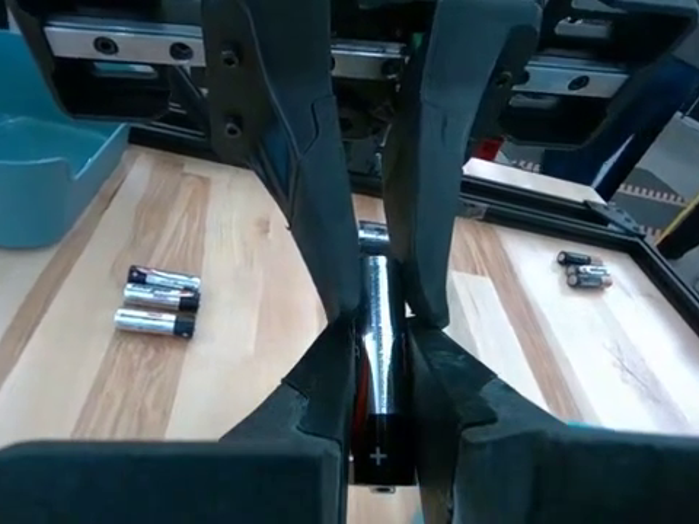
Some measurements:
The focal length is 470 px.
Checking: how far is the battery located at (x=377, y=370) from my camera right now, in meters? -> 0.097
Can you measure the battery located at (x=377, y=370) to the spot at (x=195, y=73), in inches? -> 4.0
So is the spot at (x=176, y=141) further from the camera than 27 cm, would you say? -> Yep
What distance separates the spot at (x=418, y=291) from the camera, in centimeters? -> 10.4
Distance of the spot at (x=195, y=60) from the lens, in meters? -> 0.131
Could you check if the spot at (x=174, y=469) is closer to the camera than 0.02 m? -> Nope
